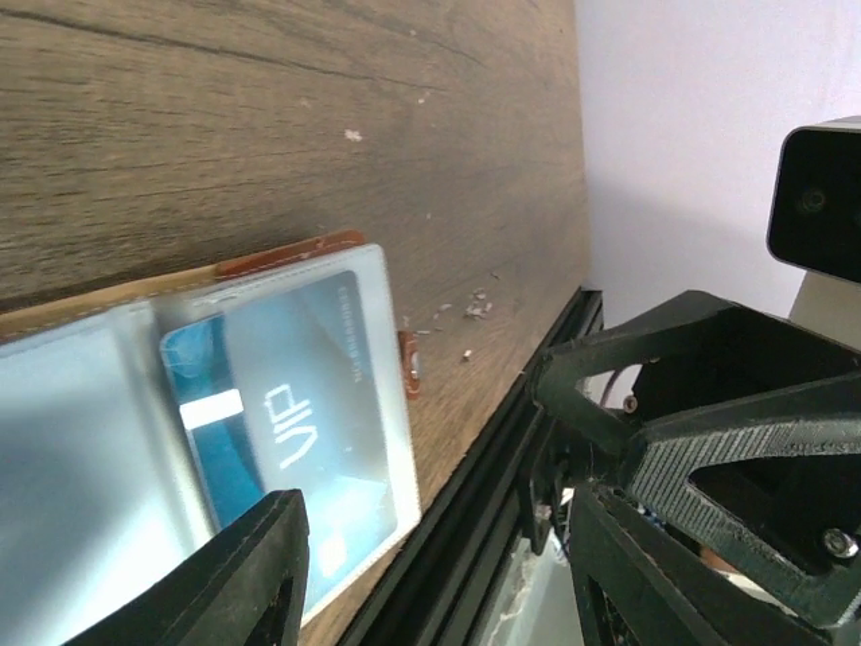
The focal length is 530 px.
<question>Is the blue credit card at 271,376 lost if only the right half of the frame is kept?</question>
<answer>yes</answer>
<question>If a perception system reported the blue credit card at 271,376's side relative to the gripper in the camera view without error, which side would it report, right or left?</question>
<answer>left</answer>
